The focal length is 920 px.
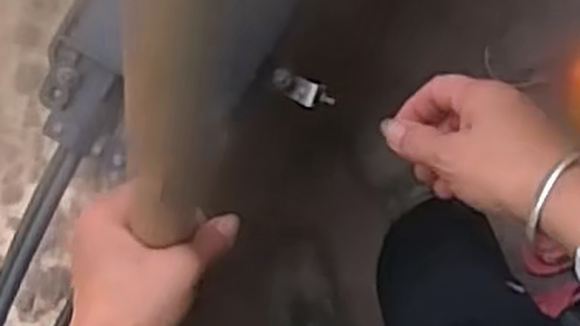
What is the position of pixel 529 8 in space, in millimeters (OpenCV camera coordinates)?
(295, -190, 1107)

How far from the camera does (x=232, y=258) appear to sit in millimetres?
1039

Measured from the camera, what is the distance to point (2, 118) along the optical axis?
685mm

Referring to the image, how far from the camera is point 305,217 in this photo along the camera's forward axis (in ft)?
3.511

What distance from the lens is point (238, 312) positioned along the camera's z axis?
3.466 feet

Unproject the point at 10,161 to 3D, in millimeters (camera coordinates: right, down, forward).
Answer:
(-203, -1, 688)

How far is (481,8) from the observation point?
110.6cm

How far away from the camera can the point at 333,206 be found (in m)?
1.079

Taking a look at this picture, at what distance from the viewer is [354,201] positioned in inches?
42.75

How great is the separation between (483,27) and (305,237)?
33.7 centimetres

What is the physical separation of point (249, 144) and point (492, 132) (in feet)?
1.951

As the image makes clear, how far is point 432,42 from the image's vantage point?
1105 mm

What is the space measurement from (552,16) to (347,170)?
31.9 cm

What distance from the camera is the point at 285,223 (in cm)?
106.0

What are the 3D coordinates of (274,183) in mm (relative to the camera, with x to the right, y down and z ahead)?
(-16, 23, 1043)

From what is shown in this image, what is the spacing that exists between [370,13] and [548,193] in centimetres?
68.1

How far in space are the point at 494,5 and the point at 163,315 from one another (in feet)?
2.551

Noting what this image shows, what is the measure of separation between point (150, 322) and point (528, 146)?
0.662 feet
